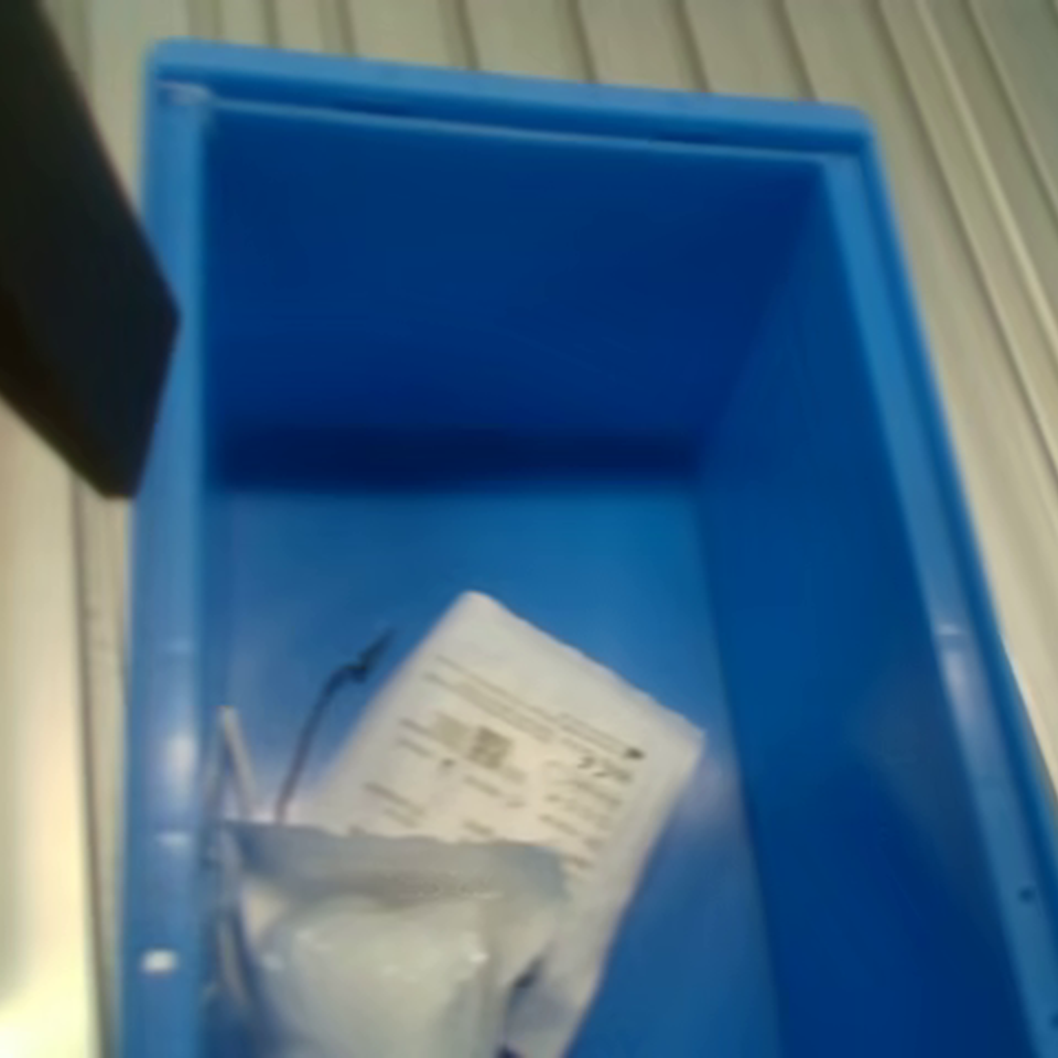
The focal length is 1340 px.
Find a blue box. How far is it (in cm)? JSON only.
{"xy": [869, 552], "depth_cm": 27.4}
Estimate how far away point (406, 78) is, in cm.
27.8
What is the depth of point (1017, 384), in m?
0.44
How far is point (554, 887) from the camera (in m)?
0.29
